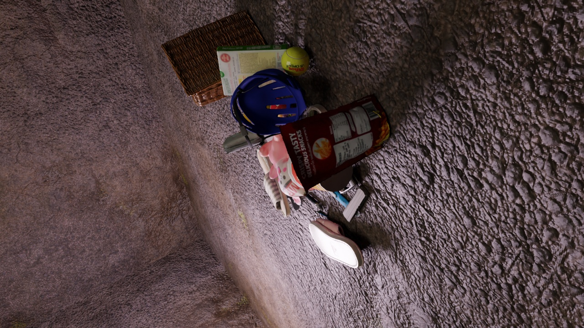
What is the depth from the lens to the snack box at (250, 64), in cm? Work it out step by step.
Opposite edges: (217, 47), (289, 46)
Real size across the view ≈ 17.8 cm
Size in pixels = √((289 - 217)² + (47 - 46)²) = 72 px
Focal length ≈ 420 px
Distance = focal length · real size / size in pixels = 420 · 17.8 / 72 = 103.8 cm
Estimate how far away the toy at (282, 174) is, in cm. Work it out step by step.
Opposite edges: (271, 137), (300, 204)
Real size across the view ≈ 21.2 cm
Size in pixels = √((300 - 271)² + (204 - 137)²) = 73 px
Distance = focal length · real size / size in pixels = 420 · 21.2 / 73 = 122.0 cm
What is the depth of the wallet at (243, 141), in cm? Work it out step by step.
Opposite edges: (223, 148), (262, 137)
Real size across the view ≈ 13.3 cm
Size in pixels = √((262 - 223)² + (148 - 137)²) = 41 px
Distance = focal length · real size / size in pixels = 420 · 13.3 / 41 = 136.2 cm
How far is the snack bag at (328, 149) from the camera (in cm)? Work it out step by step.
Opposite edges: (290, 158), (389, 124)
Real size across the view ≈ 20.0 cm
Size in pixels = √((389 - 290)² + (158 - 124)²) = 105 px
Distance = focal length · real size / size in pixels = 420 · 20.0 / 105 = 80.0 cm
